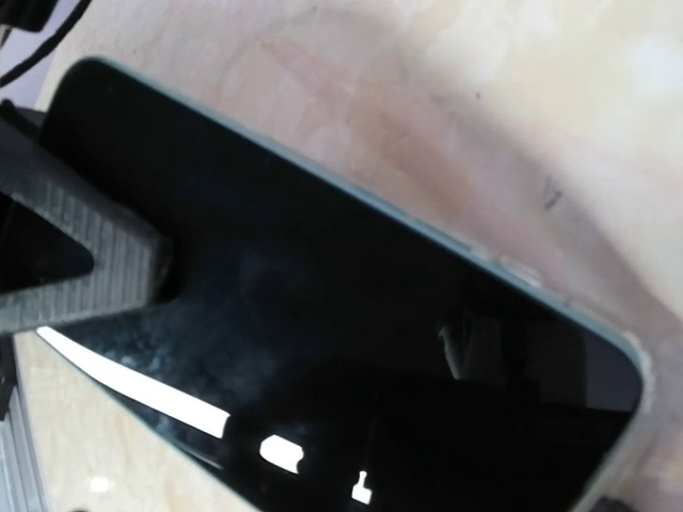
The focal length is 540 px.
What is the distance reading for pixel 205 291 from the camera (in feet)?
0.369

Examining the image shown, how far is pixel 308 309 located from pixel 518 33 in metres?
0.088

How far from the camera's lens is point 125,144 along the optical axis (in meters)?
0.117

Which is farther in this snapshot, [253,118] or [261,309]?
[253,118]

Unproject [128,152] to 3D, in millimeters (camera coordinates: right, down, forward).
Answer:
(-47, -24, 117)

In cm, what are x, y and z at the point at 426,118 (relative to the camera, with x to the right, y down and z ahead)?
(2.5, -3.8, 14.6)

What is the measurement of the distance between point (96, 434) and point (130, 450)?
0.043 m

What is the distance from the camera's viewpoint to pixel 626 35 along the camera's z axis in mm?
108

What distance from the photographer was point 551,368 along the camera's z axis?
90 millimetres

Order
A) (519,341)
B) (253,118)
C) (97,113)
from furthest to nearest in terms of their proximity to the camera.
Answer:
1. (253,118)
2. (97,113)
3. (519,341)

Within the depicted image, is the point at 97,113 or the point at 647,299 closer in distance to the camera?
the point at 647,299

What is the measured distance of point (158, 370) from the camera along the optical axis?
0.118 m

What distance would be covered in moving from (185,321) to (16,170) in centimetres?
5.2

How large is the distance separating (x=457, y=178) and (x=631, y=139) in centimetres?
4.4

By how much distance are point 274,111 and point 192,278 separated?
10.3cm

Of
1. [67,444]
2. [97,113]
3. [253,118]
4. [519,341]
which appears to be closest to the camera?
[519,341]

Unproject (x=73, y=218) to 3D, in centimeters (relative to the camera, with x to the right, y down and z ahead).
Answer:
(-5.7, -0.8, 11.1)

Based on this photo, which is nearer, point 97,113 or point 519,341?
point 519,341

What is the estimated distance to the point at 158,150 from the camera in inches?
4.51

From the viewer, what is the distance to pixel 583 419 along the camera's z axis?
0.088 meters

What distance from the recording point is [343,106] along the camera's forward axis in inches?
6.74

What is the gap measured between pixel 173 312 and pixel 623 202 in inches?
3.86

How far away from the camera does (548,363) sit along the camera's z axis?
90 millimetres
